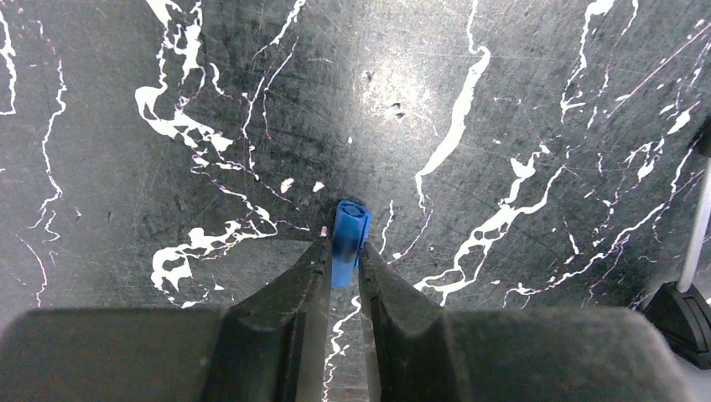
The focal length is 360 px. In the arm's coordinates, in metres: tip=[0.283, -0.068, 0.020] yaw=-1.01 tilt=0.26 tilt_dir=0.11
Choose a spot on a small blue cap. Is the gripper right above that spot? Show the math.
Small blue cap: at (350, 219)
Going straight down, the gripper lands at: (343, 247)
Gap right in the picture ≈ 0.003 m
Gap up in the picture ≈ 0.017 m
Picture right, in the arm's axes = (cos(yaw), sin(yaw)) = (cos(-1.01), sin(-1.01)) = (0.532, -0.847)
Picture up, in the arm's axes = (-sin(yaw), cos(yaw)) = (0.847, 0.532)
Move = gap right × picture right + gap up × picture up = 0.003 × (0.532, -0.847) + 0.017 × (0.847, 0.532) = (0.016, 0.007) m
New position = tip + move = (0.283, -0.068) + (0.016, 0.007) = (0.299, -0.061) m
Distance to move = √(0.016² + 0.007²) = 0.017 m
Lined up (within 0.02 m)? 0.017 < 0.02, so yes
